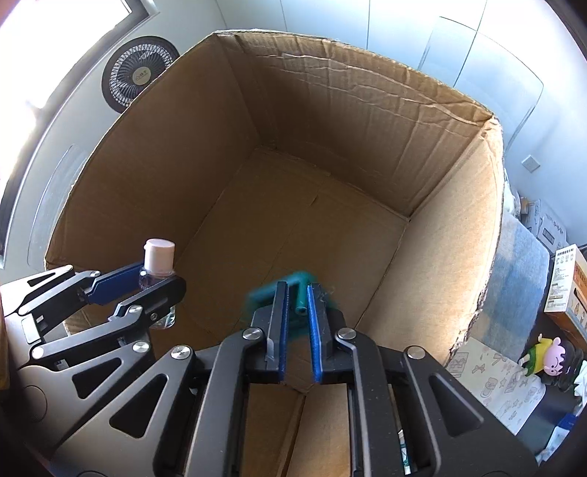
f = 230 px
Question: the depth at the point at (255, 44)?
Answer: roughly 157 millimetres

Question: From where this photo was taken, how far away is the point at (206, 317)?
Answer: roughly 290 millimetres

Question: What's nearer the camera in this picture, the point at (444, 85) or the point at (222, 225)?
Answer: the point at (444, 85)

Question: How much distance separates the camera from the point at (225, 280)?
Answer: roughly 299 millimetres

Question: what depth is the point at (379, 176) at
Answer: roughly 258 millimetres

